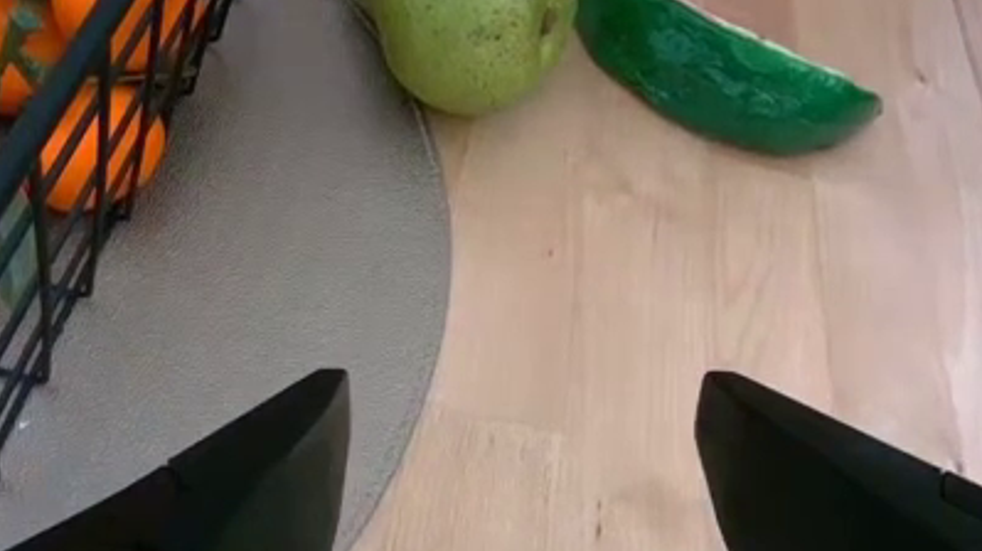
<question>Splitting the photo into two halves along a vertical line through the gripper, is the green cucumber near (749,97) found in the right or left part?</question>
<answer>right</answer>
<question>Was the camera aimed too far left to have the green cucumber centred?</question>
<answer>yes</answer>
